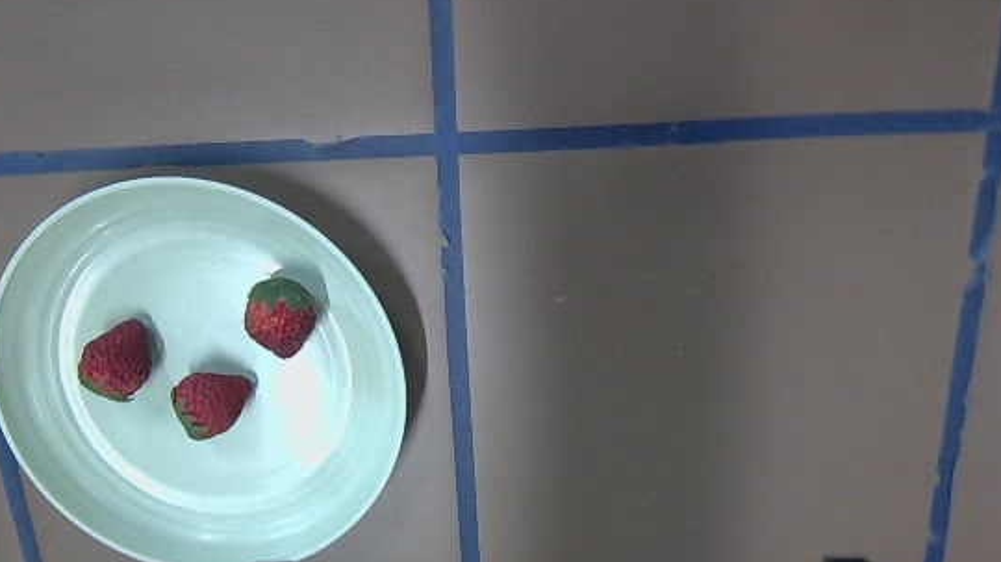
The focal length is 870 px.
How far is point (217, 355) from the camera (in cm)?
42.0
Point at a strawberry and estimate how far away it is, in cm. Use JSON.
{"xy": [117, 364], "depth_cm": 39.9}
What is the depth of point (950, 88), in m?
0.37
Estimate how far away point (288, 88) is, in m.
0.38
